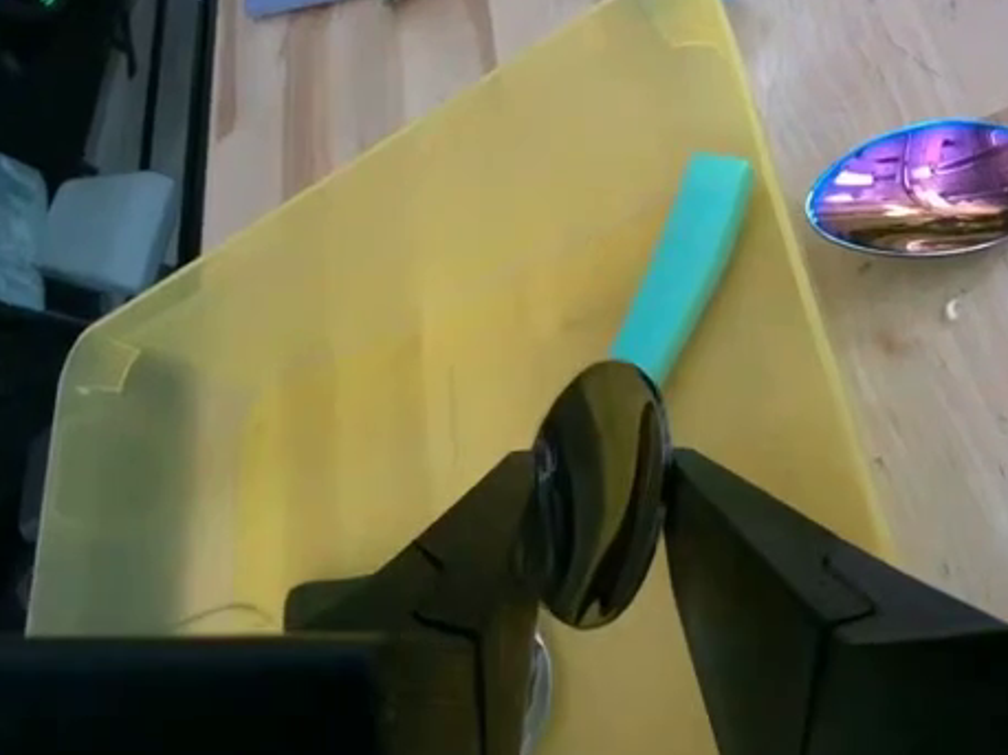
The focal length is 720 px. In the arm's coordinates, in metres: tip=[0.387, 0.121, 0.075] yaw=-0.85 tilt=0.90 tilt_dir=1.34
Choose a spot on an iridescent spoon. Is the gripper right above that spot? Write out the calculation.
Iridescent spoon: at (943, 185)
Where the gripper would land: (616, 490)
Offset right in the picture ≈ 0.047 m
Offset up in the picture ≈ 0.072 m
Picture right, in the arm's axes = (cos(yaw), sin(yaw)) = (cos(-0.85), sin(-0.85)) = (0.660, -0.751)
Picture up, in the arm's axes = (-sin(yaw), cos(yaw)) = (0.751, 0.660)
Move = offset right · picture right + offset up · picture up = 0.047 · (0.660, -0.751) + 0.072 · (0.751, 0.660) = (0.085, 0.012) m
New position = tip + move = (0.387, 0.121) + (0.085, 0.012) = (0.472, 0.133) m
Distance to move = √(0.085² + 0.012²) = 0.086 m
Lined up (within 0.02 m)? 0.086 ≥ 0.02, so no
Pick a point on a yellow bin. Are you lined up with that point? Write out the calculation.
Yellow bin: at (309, 390)
Where the gripper would land: (616, 490)
Offset right in the picture ≈ -0.180 m
Offset up in the picture ≈ 0.066 m
Picture right, in the arm's axes = (cos(yaw), sin(yaw)) = (cos(-0.85), sin(-0.85)) = (0.660, -0.751)
Picture up, in the arm's axes = (-sin(yaw), cos(yaw)) = (0.751, 0.660)
Move = offset right · picture right + offset up · picture up = -0.180 · (0.660, -0.751) + 0.066 · (0.751, 0.660) = (-0.069, 0.179) m
New position = tip + move = (0.387, 0.121) + (-0.069, 0.179) = (0.318, 0.300) m
Distance to move = √((-0.069)² + 0.179²) = 0.192 m
Lined up (within 0.02 m)? 0.192 ≥ 0.02, so no
